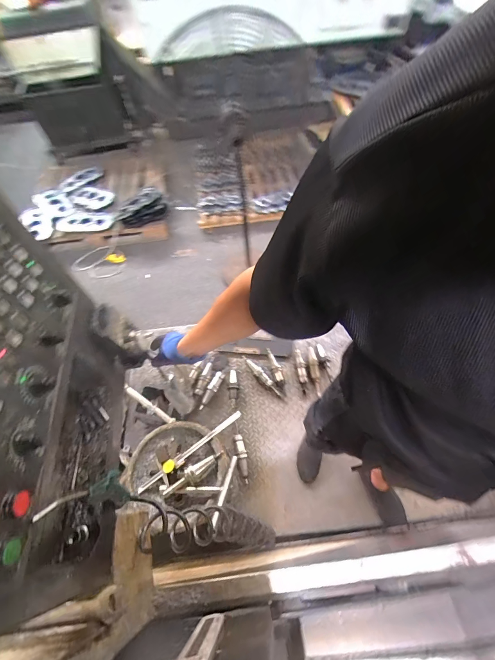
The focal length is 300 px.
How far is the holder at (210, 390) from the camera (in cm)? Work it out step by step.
Opposite edges: (222, 371), (199, 410)
Actual size ≈ 20.6 cm
Apparent size = sqrt((222 - 199)^2 + (410 - 371)^2) = 45 px
Distance = focal length * actual size / apparent size = 300 * 20.6 / 45 = 137.3 cm
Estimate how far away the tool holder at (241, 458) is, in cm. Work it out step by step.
Opposite edges: (238, 433), (247, 484)
Actual size ≈ 21.1 cm
Apparent size = sqrt((247 - 238)^2 + (484 - 433)^2) = 52 px
Distance = focal length * actual size / apparent size = 300 * 21.1 / 52 = 121.7 cm
